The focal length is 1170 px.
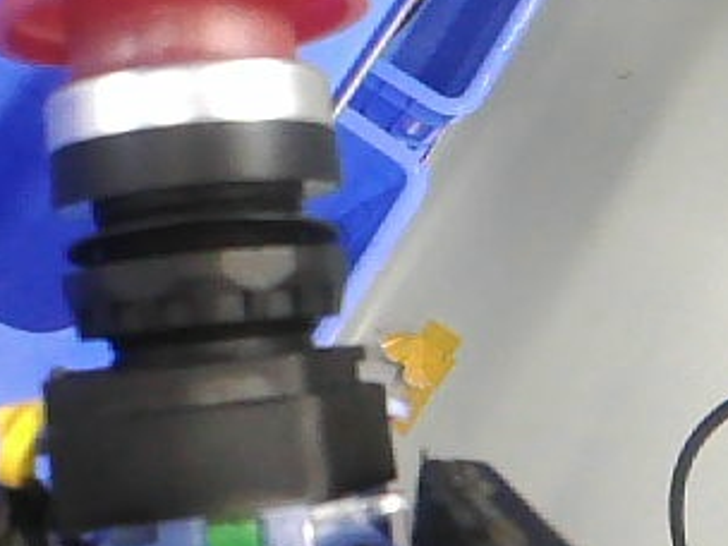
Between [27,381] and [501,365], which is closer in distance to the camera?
[27,381]

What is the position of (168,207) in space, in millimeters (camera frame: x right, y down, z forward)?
(-18, -6, 105)

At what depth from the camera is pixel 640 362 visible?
4.245 ft

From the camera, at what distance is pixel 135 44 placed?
104 mm

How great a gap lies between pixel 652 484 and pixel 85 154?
1206mm

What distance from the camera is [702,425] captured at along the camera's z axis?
0.485 metres

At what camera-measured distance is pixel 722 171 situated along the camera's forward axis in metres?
1.400

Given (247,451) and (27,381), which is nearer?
(247,451)

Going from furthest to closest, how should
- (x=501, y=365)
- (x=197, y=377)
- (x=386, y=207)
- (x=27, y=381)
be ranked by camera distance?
1. (x=501, y=365)
2. (x=386, y=207)
3. (x=27, y=381)
4. (x=197, y=377)

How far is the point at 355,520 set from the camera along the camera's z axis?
10.8 centimetres

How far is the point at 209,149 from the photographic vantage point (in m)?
0.103

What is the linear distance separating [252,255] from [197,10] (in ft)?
0.074

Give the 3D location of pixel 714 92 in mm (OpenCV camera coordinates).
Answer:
(406, -212, 1440)

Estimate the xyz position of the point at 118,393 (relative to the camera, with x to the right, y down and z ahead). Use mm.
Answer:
(-22, 11, 104)

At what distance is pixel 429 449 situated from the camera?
1.218m

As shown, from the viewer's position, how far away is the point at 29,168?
397mm

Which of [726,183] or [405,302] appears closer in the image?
[405,302]

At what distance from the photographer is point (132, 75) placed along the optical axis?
0.103m

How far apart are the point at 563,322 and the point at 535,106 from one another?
26.2 centimetres

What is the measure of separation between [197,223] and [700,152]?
1.365 m

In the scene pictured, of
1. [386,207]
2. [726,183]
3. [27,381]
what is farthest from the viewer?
[726,183]

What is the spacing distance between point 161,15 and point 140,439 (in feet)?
0.124
